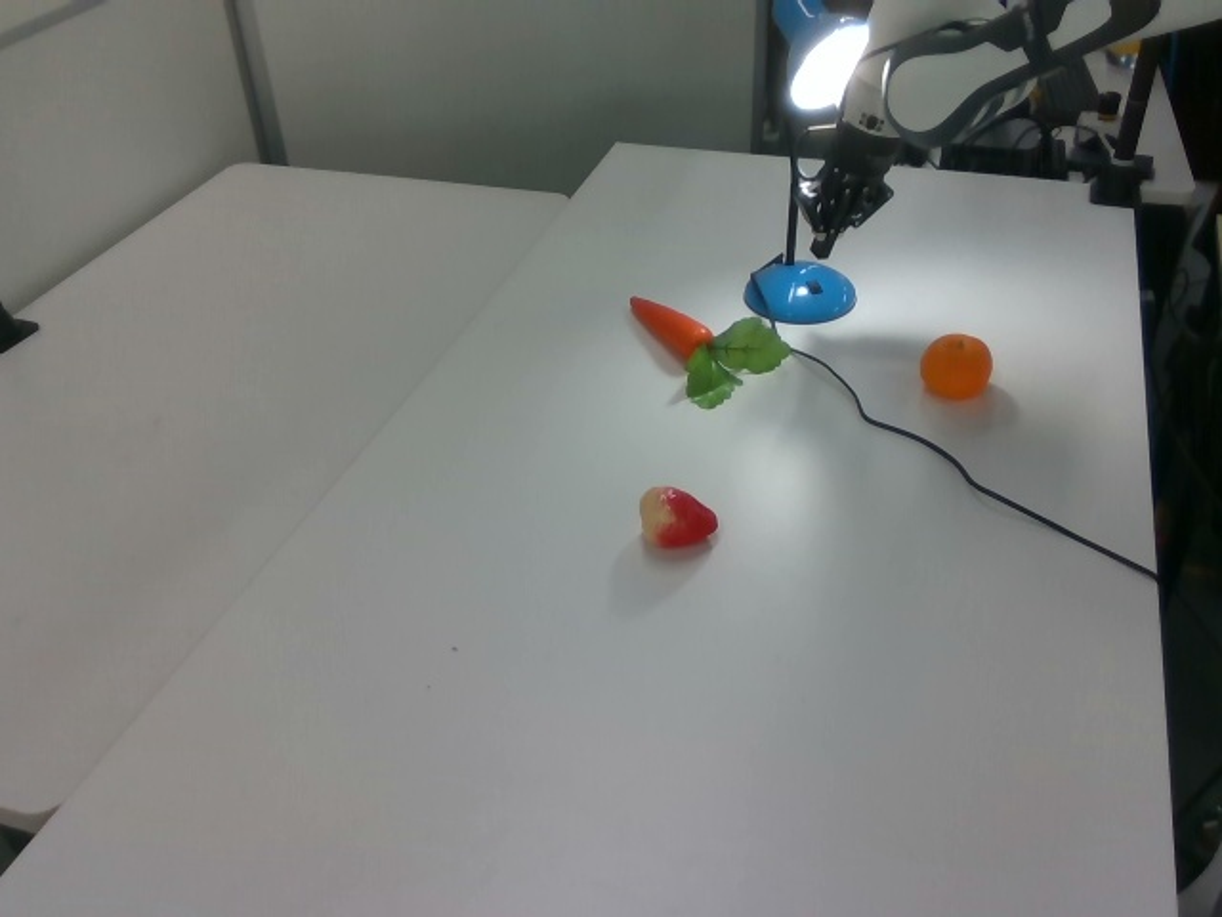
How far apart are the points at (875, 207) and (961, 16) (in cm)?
26.1
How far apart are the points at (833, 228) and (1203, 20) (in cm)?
45.0
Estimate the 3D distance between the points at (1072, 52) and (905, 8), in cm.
19.8
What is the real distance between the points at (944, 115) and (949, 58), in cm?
4.9
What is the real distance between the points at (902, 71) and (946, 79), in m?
0.043
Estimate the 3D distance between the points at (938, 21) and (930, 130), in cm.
13.4
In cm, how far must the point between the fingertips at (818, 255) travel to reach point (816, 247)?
2.2
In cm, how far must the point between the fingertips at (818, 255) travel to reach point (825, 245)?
2.6
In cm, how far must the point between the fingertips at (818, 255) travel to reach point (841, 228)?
4.9
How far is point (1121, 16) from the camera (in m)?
0.937
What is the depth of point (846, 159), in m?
1.239
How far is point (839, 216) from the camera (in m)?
1.306
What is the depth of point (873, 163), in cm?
123.7
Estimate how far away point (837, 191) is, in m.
1.283
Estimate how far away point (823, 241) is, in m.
1.343
